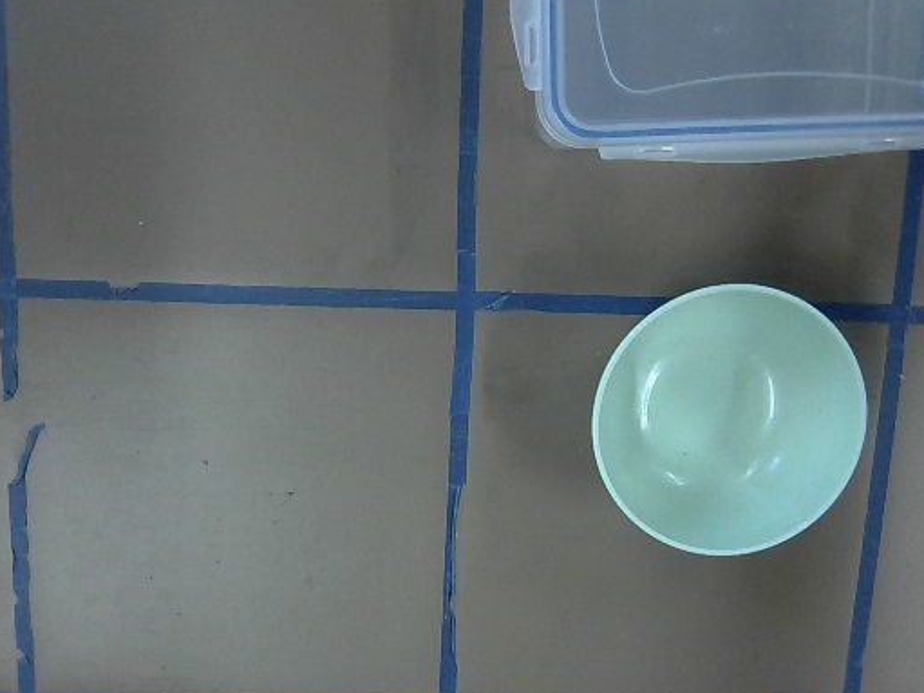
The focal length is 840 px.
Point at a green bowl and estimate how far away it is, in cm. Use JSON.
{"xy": [729, 411], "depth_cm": 46.3}
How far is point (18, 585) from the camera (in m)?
0.477
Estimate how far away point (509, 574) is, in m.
0.481
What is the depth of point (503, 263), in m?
0.452
